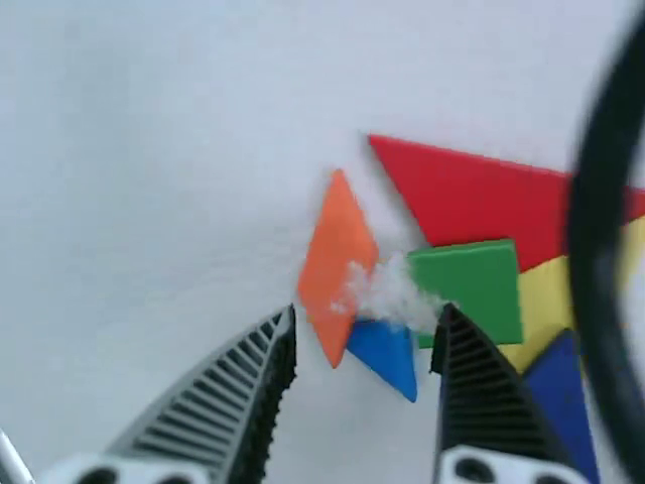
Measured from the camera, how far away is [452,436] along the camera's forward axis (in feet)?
0.282

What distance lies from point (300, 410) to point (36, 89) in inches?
7.39

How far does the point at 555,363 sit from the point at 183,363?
0.165 meters

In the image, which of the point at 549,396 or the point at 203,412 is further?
the point at 549,396

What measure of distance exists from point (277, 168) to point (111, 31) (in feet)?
0.286

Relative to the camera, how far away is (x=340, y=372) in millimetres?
199

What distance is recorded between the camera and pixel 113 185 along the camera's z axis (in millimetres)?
206

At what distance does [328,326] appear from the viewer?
0.184 metres

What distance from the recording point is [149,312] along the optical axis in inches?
8.76

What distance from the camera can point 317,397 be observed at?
0.207 meters

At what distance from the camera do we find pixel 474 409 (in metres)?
0.092

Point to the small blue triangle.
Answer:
(388, 355)

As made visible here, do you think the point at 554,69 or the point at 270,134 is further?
the point at 270,134

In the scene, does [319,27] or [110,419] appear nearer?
[319,27]

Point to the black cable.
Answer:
(605, 253)

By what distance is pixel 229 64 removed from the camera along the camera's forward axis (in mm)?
173

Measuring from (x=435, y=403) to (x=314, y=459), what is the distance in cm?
6.9

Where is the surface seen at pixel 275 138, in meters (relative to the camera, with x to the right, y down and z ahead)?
(-0.018, -0.040, 0.176)

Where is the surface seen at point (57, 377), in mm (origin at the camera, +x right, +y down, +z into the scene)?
(-150, 77, 259)

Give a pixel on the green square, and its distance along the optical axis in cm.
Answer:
(474,287), 15.5 cm
